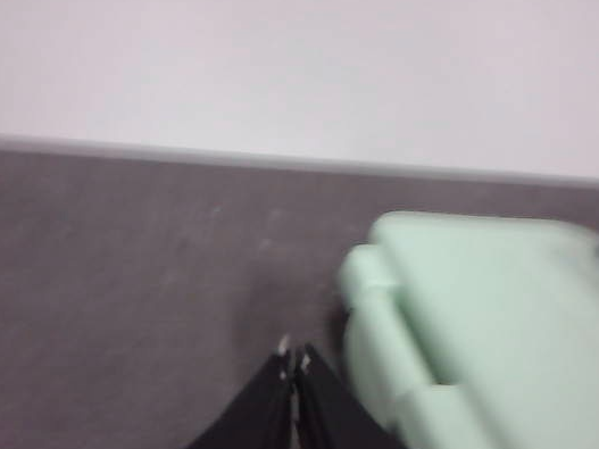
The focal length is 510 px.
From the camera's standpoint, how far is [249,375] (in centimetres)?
32.4

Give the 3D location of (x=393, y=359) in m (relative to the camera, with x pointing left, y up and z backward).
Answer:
(-0.044, -0.064, -0.242)

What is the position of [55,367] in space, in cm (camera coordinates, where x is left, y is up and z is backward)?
(14.8, -8.7, -31.0)

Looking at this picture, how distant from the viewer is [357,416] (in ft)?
0.280

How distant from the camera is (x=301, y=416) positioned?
104mm

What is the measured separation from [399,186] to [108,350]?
0.449m

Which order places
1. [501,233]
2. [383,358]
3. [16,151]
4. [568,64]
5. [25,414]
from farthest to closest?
[568,64]
[16,151]
[501,233]
[25,414]
[383,358]

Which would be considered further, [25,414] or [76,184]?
[76,184]

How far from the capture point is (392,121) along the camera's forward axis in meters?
0.726

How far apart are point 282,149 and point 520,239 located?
0.427m

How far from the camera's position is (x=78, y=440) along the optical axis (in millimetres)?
266

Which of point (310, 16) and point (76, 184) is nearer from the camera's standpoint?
point (76, 184)

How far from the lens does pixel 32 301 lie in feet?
1.199

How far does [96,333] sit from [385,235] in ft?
0.666

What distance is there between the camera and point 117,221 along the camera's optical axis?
49.7cm

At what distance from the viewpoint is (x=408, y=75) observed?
701 millimetres

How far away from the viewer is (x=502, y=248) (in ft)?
1.100

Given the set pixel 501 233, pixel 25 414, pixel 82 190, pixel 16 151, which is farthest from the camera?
pixel 16 151

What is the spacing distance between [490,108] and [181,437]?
0.632 metres

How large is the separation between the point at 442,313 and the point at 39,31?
0.586 m

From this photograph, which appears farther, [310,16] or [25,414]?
[310,16]

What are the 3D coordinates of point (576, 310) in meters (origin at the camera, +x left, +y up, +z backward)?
(-0.145, -0.045, -0.271)

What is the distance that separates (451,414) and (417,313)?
0.071m
